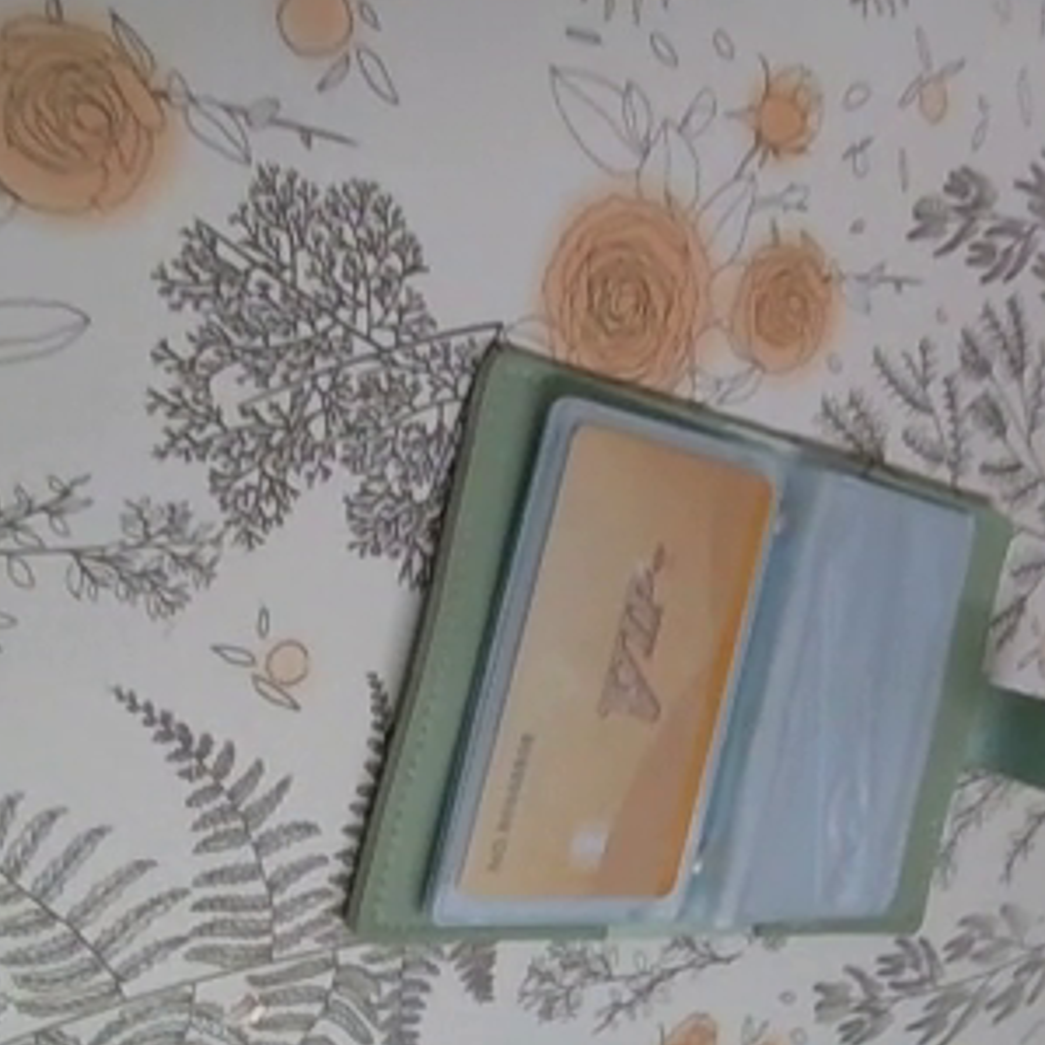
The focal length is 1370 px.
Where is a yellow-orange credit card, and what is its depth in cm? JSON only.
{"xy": [637, 613], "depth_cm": 25.6}
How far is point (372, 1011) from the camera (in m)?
0.24
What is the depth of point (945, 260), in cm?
31.5
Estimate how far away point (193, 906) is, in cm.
21.5
